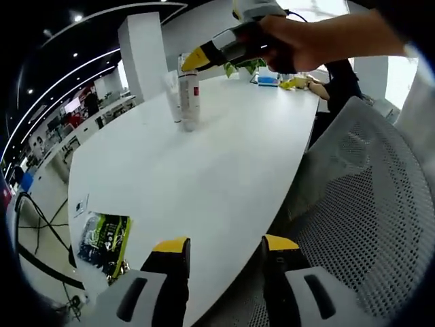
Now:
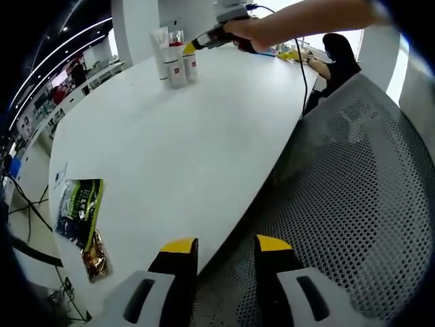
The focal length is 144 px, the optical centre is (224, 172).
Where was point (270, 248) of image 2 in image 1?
on the gripper
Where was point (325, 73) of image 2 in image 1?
[325, 95]
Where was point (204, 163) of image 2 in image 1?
[222, 203]
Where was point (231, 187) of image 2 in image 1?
[246, 223]
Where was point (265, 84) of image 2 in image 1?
[271, 119]
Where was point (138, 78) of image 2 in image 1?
[151, 117]
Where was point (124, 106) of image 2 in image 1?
[142, 146]
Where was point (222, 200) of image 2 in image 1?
[239, 235]
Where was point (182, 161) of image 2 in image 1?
[203, 202]
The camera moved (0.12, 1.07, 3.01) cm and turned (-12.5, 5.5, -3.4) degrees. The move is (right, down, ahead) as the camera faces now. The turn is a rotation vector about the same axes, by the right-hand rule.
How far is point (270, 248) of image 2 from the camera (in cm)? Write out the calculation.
Same point in image 1: it moves with the camera, so can't triangulate
Depth: about 8.6 cm
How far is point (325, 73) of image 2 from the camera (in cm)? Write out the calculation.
Same point in image 1: (325, 95)
Lens distortion: too large to triangulate
Depth: about 51.3 cm
